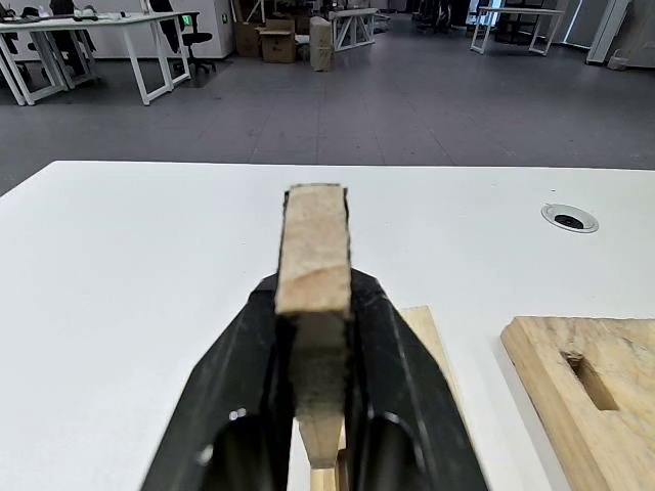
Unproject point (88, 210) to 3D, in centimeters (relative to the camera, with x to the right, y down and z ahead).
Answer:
(-27.7, -5.9, 36.1)

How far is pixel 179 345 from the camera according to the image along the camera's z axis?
23.1 cm

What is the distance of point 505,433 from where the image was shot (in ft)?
0.616

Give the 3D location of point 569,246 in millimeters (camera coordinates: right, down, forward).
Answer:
(255, -16, 326)

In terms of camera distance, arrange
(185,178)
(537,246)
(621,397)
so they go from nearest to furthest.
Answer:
(621,397)
(537,246)
(185,178)

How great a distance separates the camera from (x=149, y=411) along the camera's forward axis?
196 mm

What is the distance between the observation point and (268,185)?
411mm

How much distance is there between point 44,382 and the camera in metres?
0.208

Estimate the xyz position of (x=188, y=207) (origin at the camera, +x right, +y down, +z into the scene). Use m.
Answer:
(-0.163, -0.064, 0.368)

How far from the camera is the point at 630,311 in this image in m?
0.261

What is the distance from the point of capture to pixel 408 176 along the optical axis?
1.423 ft

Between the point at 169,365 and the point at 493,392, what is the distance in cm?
22.3

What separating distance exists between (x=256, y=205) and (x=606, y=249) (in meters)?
0.385

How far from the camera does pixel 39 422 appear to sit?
7.42 inches

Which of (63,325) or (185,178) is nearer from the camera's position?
(63,325)

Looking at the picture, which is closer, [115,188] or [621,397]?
[621,397]

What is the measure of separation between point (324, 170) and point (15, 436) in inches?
15.64

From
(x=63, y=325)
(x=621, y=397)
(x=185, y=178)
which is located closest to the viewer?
(x=621, y=397)

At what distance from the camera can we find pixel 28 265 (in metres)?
0.291

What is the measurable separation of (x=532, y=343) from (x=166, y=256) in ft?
1.035

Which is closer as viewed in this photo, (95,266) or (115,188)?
(95,266)

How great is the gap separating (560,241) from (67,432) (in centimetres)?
44.9

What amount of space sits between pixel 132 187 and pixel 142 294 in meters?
0.201
